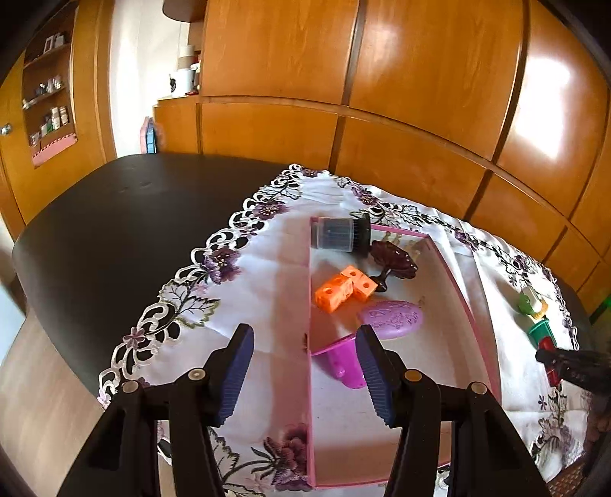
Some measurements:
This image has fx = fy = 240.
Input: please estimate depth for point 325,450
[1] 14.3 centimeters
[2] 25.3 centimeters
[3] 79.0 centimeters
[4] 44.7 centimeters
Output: 1
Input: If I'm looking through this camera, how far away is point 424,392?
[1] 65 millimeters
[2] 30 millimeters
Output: 1
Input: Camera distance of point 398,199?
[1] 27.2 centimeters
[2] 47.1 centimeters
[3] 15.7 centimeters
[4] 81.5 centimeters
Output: 2
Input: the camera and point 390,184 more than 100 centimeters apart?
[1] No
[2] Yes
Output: 1
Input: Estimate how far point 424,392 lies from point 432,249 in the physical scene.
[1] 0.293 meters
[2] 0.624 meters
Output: 1
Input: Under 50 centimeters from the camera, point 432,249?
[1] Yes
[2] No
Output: 1
